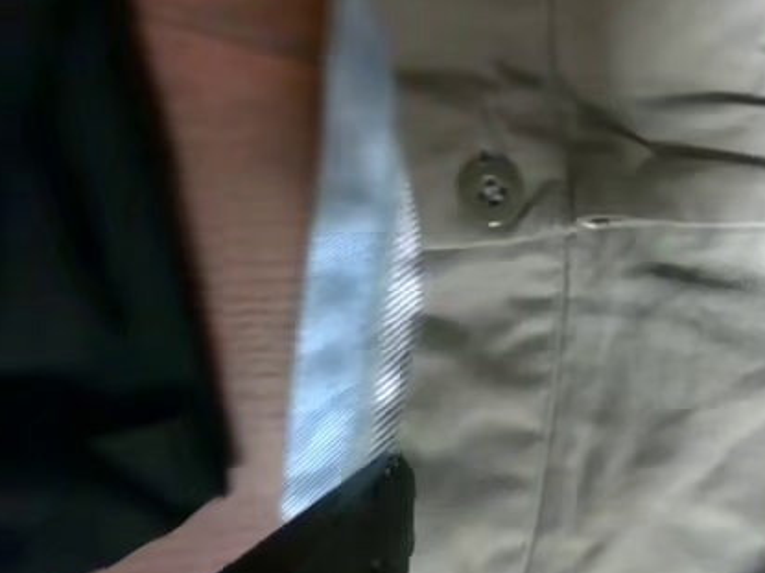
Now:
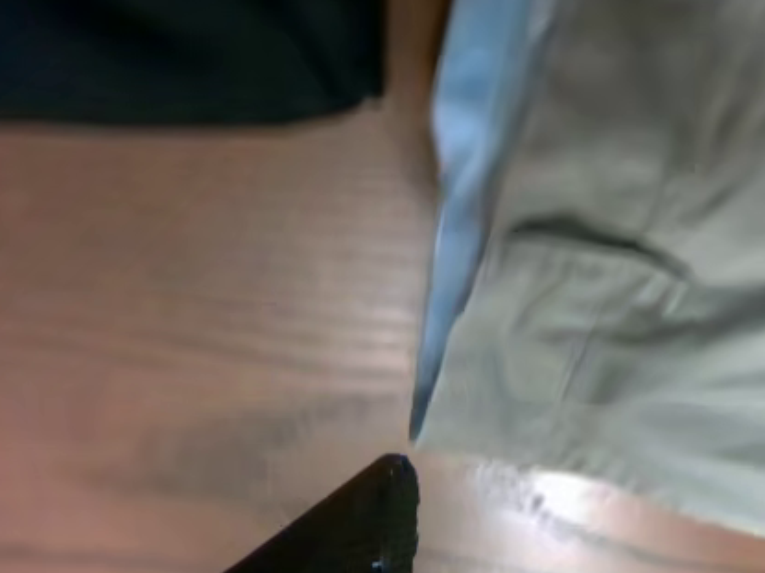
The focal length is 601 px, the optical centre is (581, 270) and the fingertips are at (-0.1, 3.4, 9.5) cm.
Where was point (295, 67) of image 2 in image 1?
[120, 514]
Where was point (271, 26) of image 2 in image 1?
[86, 487]
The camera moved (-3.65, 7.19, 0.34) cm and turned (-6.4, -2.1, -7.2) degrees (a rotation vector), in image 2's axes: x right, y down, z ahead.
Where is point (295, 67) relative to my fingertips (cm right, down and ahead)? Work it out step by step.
Match in image 1: (120, 514)
Lens distortion: small
With the camera's turn undone = (120, 514) rotated by (6.4, 2.1, 7.2) degrees = (147, 380)
Shift in y = 380 - 67 = 313 px
Pixels from centre = 380 - 270 = 110 px
Depth = (focal length * move down - pixels from centre * move ahead) / shift = (601 * 7.19 - 110 * 0.34) / 313 = (4321.19 - 37.4) / 313 = 4283.79 / 313 = 13.7 cm
Right of the camera = (x - centre x) * depth / focal length = (295 - 581) * 13.7 / 601 = -6.5 cm
Down from the camera = (y - centre y) * depth / focal length = (67 - 270) * 13.7 / 601 = -4.6 cm
From the fingertips = (right, down, depth) - fingertips = (-6.5, -4.6, 13.7) - (-0.1, 3.4, 9.5) = (-6.4, -8.0, 4.2) cm
Is that point where the fingertips would close? no
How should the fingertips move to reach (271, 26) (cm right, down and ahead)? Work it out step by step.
Match in image 1: (86, 487)
Lens distortion: small
With the camera's turn undone = (86, 487) rotated by (6.4, 2.1, 7.2) degrees = (117, 351)
Shift in y = 351 - 26 = 325 px
Pixels from centre = 351 - 270 = 81 px
Depth = (focal length * move down - pixels from centre * move ahead) / shift = (601 * 7.19 - 81 * 0.34) / 325 = (4321.19 - 27.54) / 325 = 4293.65 / 325 = 13.2 cm
Right of the camera = (x - centre x) * depth / focal length = (271 - 581) * 13.2 / 601 = -6.8 cm
Down from the camera = (y - centre y) * depth / focal length = (26 - 270) * 13.2 / 601 = -5.4 cm
From the fingertips = (right, down, depth) - fingertips = (-6.8, -5.4, 13.2) - (-0.1, 3.4, 9.5) = (-6.7, -8.8, 3.7) cm
Is that point where the fingertips would close? no
